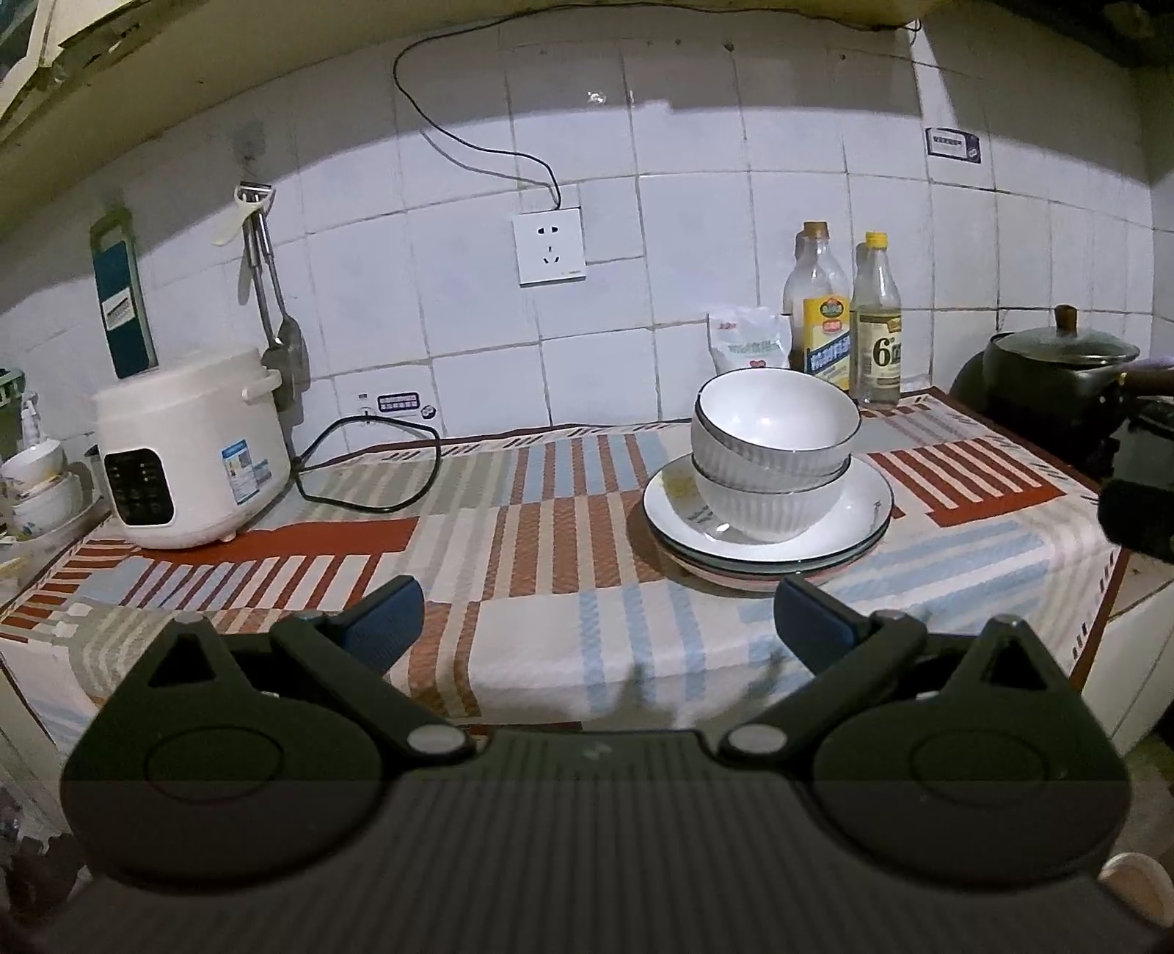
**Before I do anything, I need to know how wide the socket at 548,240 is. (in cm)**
Maybe 9 cm.

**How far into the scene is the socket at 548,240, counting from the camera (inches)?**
I'd say 26 in.

